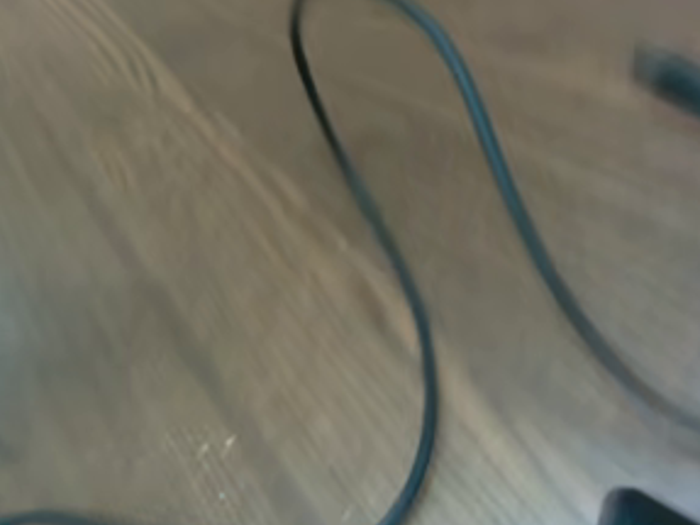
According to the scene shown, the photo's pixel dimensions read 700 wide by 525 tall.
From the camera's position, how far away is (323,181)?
13.56 inches

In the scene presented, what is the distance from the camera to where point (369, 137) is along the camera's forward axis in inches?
13.76

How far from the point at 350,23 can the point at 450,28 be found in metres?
0.051

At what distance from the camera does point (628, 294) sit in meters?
0.280

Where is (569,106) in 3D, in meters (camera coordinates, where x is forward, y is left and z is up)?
(0.325, -0.085, 0.062)

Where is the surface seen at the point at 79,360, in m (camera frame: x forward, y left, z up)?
(0.338, 0.120, -0.043)

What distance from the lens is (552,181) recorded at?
0.310m

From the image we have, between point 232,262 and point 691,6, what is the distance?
21.1 cm

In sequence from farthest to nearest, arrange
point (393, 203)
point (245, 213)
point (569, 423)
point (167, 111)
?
1. point (167, 111)
2. point (245, 213)
3. point (393, 203)
4. point (569, 423)

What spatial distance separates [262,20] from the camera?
1.352 ft

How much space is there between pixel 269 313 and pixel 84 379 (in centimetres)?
8.8

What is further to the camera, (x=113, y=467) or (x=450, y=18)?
(x=450, y=18)

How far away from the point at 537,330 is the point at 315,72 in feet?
0.561

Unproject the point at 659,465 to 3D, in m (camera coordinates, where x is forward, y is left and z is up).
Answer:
(0.251, -0.090, -0.060)

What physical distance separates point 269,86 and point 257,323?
13.0 cm

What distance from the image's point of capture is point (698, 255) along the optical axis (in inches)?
11.01

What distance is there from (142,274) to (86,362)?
0.046 metres

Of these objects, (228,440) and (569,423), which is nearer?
(569,423)

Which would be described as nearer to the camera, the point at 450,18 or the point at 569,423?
the point at 569,423

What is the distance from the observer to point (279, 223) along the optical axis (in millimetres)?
341

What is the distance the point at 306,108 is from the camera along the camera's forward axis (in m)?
0.370

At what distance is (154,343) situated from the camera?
330 millimetres

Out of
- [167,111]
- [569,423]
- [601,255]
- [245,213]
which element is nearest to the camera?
[569,423]
